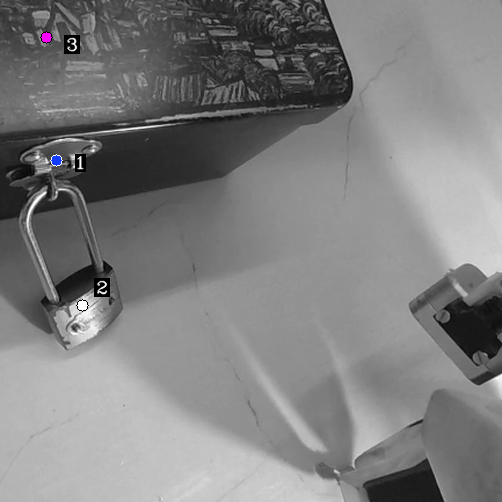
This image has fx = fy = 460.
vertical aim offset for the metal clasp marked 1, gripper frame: up by 3.8 centimeters
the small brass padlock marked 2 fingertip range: 9.0 centimeters
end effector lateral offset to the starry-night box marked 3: left by 3.9 centimeters
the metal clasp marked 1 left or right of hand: left
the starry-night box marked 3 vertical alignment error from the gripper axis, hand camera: up by 7.0 centimeters
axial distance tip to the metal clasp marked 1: 5.6 centimeters
